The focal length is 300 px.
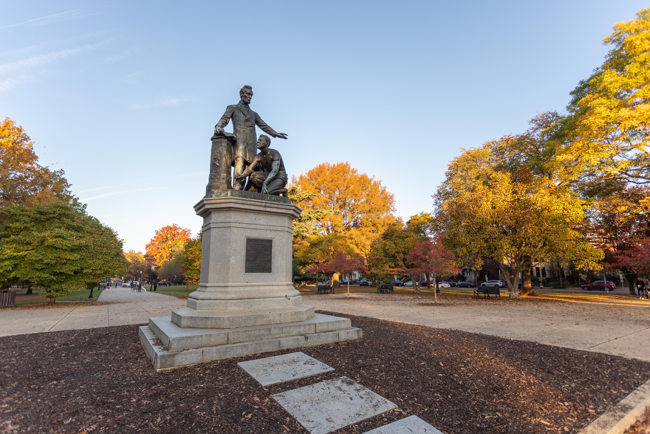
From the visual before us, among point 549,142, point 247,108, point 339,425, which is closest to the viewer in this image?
point 339,425

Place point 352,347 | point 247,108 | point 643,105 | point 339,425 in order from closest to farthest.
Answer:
point 339,425, point 352,347, point 247,108, point 643,105

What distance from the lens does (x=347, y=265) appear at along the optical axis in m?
23.7

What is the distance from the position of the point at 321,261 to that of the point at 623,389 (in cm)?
2272

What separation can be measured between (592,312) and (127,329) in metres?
17.1

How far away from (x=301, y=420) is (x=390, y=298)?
20.0m

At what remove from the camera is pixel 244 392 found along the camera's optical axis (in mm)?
3514

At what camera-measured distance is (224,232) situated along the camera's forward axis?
646 centimetres

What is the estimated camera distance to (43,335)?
720cm

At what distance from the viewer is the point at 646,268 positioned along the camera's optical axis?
59.1 feet

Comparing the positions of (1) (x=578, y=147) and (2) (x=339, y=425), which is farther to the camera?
(1) (x=578, y=147)

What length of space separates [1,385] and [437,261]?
18.6 meters

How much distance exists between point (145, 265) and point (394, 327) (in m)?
75.9

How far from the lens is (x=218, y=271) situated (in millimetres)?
6289

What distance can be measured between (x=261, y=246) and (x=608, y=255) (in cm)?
2893

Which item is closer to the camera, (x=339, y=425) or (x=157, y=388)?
(x=339, y=425)

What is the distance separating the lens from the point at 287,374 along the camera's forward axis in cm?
405

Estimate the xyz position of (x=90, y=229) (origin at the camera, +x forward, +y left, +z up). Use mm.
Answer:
(18062, 14193, -770)

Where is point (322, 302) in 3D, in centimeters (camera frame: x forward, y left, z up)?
(1706, 15, -491)

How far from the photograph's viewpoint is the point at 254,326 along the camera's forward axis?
18.4 ft

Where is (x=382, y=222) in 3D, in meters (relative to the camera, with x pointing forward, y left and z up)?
(31.67, -6.13, -0.63)

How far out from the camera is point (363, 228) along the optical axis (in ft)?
102

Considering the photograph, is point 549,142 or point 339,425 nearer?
point 339,425
